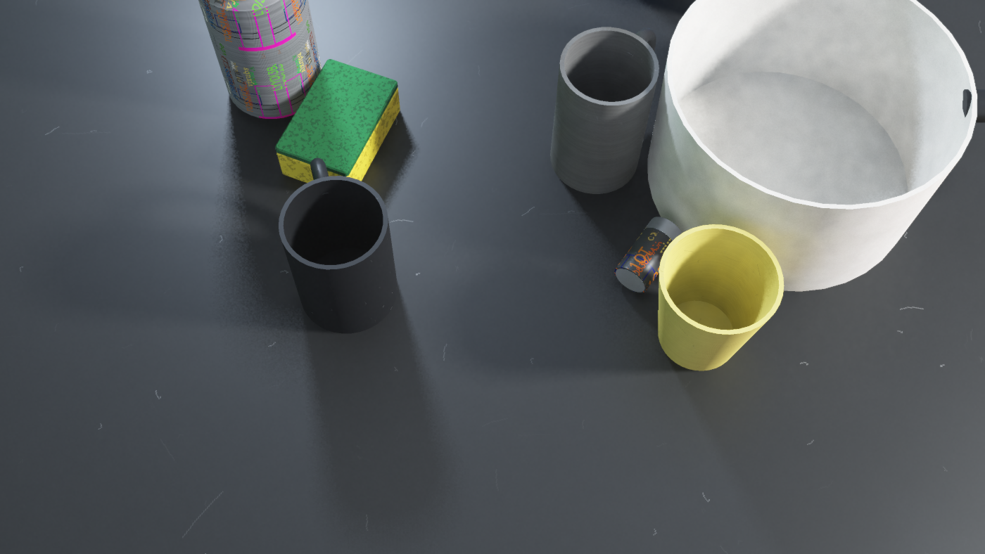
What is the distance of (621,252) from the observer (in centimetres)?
77.7

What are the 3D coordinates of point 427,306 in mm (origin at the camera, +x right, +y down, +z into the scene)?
(-45, 21, 754)

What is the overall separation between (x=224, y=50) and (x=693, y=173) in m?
0.335

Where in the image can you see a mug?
[597, 127]

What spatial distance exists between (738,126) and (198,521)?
0.478 m

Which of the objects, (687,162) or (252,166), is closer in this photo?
(687,162)

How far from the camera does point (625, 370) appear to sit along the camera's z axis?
28.89 inches

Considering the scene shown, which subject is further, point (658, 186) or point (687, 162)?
point (658, 186)

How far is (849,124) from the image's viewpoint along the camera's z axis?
0.827 meters

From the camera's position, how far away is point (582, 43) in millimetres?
738

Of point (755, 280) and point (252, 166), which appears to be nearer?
point (755, 280)

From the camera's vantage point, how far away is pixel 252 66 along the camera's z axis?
765mm

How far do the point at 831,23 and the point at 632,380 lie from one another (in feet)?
0.995

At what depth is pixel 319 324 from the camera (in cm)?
74.2

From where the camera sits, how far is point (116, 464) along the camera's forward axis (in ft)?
2.292

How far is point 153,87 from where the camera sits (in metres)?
0.840

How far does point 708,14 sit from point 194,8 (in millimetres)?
409

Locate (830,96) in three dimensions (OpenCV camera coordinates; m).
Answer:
(0.260, -0.139, 0.839)
